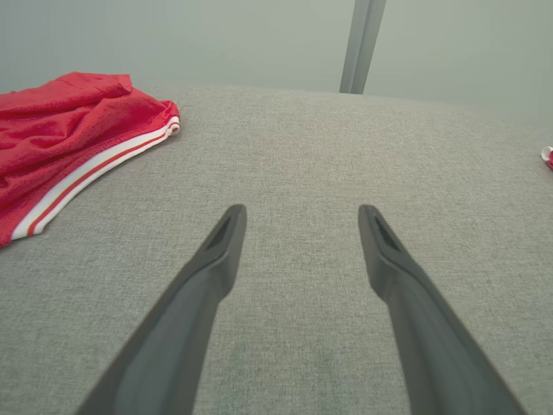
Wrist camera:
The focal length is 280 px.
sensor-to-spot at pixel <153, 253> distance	7.3 in
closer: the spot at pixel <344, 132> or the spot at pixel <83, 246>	The spot at pixel <83, 246>
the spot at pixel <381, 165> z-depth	10.3 in
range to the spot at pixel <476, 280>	7.1 in
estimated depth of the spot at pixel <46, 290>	6.6 in
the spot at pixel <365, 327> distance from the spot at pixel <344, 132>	8.1 in
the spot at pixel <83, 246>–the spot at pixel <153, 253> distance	1.8 in
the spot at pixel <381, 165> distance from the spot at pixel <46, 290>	10.4 in
